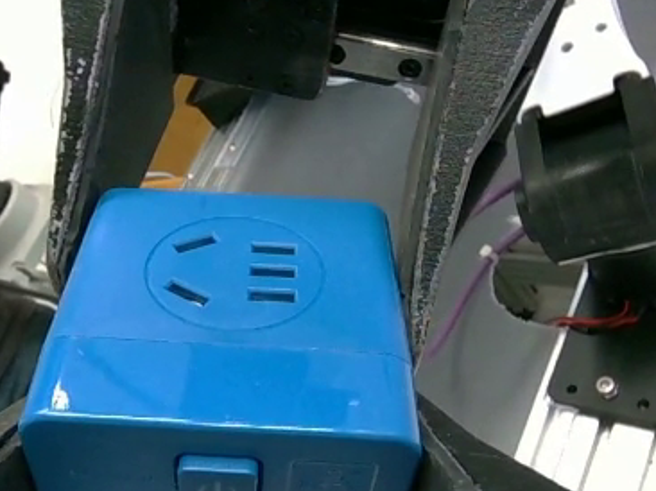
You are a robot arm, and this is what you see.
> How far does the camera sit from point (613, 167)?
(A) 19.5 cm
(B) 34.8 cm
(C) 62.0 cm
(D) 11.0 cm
B
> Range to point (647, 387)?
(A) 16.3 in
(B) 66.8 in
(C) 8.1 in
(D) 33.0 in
A
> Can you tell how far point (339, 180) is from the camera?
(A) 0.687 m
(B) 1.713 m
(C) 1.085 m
A
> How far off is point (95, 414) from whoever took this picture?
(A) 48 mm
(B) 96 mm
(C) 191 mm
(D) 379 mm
B
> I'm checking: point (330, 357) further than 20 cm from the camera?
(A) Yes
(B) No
B
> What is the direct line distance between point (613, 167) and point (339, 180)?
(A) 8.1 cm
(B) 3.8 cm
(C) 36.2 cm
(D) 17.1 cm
C
